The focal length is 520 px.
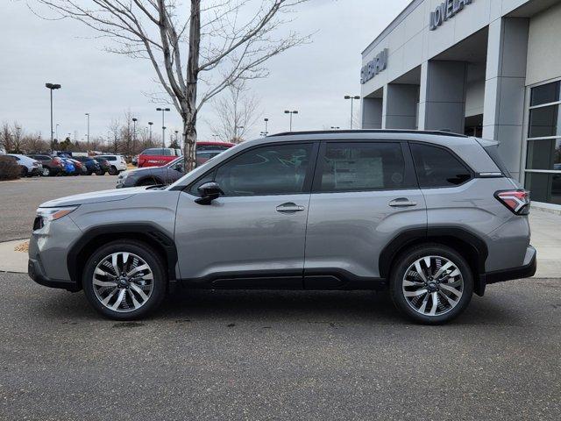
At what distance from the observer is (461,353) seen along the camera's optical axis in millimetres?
4234

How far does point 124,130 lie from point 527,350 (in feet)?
262

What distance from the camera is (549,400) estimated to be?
3.40m

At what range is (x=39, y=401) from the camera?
11.0 ft

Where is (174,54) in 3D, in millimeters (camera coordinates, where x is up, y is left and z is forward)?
(2702, 1834, 9109)

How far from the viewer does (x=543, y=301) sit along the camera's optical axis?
589cm

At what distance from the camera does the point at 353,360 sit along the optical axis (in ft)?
13.4

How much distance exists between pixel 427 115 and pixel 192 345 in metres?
18.5

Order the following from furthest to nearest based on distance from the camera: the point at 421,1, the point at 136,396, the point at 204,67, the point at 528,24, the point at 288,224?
the point at 421,1 > the point at 528,24 > the point at 204,67 > the point at 288,224 > the point at 136,396

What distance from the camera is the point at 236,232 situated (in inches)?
187

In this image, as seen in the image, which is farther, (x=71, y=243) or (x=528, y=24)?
(x=528, y=24)

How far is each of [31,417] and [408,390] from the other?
7.81ft

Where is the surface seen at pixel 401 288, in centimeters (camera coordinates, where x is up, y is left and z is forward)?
(-72, -112, 483)

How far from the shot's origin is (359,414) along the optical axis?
10.5ft

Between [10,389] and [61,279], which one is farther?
[61,279]

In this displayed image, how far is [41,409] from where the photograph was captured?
3234mm

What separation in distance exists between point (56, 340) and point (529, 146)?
14.1 metres

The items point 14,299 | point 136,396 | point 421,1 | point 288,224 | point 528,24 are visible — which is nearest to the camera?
point 136,396

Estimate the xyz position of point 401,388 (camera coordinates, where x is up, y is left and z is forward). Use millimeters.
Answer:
(-1212, -819, 3564)

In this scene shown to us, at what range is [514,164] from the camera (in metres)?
15.2

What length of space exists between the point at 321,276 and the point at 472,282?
4.58ft

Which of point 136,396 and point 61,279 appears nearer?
point 136,396

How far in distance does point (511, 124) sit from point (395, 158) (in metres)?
11.7
